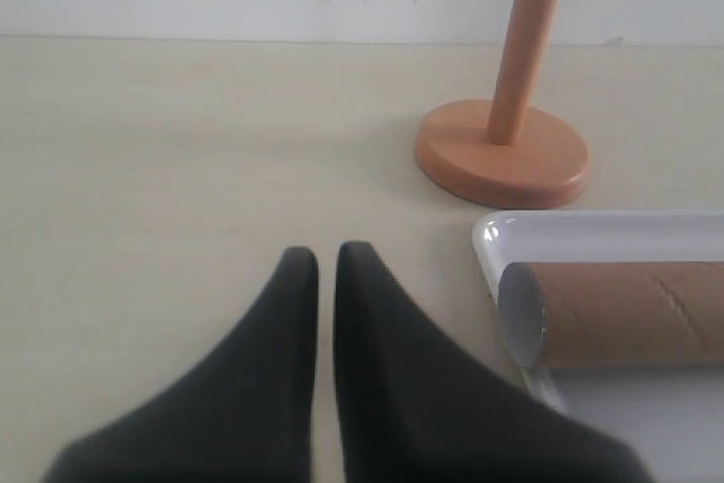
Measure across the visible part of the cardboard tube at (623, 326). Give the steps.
Real size ~ 4.9 cm
Edges: (623, 263), (623, 366)
Size in the image = 366 - 263 = 103 px
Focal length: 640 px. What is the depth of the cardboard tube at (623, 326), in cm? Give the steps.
Depth = focal length * real size / size in the image = 640 * 4.9 / 103 = 30.4 cm
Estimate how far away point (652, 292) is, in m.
0.308
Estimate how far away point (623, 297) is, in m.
0.305
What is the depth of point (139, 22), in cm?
66.4
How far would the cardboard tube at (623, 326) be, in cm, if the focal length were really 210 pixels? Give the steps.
Depth = focal length * real size / size in the image = 210 * 4.9 / 103 = 10.0 cm
